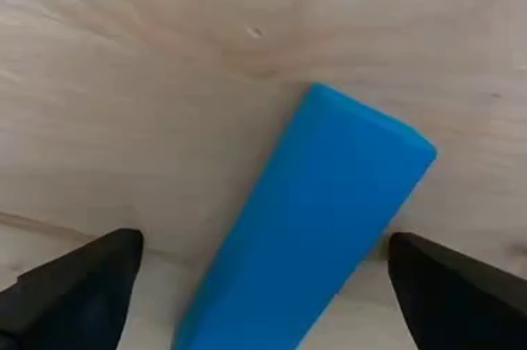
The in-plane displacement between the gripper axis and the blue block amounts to 0.2 in to the right and 0.5 in up.
